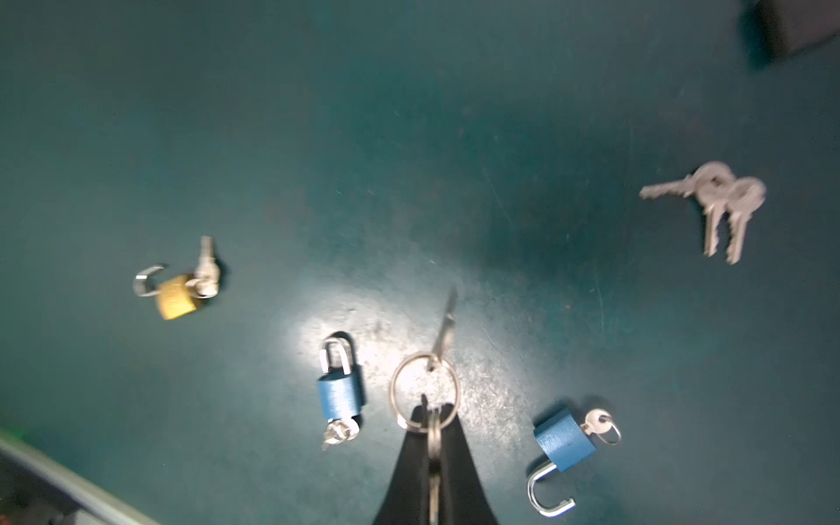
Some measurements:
Q1. Dragging the mouse pointer from the blue padlock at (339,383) to the key at (748,192) in this image, which way would it move, right or left?
A1. right

Q2. Hauling the key at (748,192) over to the blue padlock, which side of the key at (748,192) is the trailing side, left or right?
A2. right

